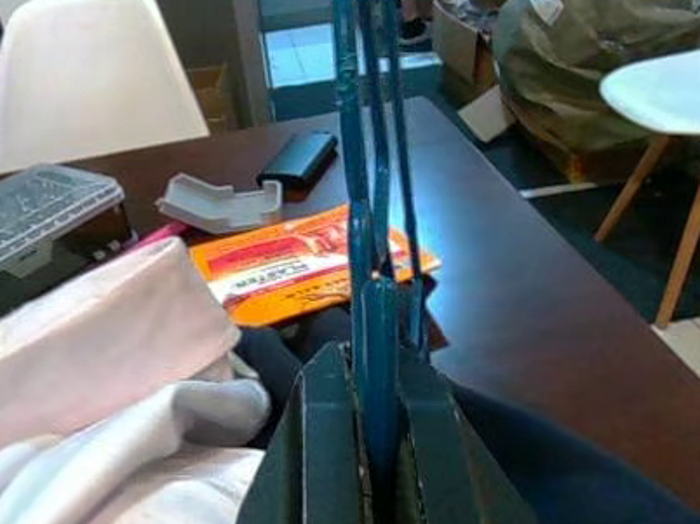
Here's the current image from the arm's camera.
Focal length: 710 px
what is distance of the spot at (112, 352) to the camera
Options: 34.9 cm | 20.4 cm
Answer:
20.4 cm
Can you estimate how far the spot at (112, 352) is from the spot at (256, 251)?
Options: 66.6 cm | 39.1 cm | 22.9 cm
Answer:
22.9 cm
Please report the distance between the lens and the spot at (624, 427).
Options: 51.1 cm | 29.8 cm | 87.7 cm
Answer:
29.8 cm
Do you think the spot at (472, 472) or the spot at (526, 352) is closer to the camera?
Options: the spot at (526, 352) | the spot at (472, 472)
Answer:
the spot at (472, 472)
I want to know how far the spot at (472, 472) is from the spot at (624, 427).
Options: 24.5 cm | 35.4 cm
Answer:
24.5 cm
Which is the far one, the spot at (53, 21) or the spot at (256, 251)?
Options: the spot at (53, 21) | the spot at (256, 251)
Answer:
the spot at (53, 21)
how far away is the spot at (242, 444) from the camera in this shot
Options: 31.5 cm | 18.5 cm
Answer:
18.5 cm
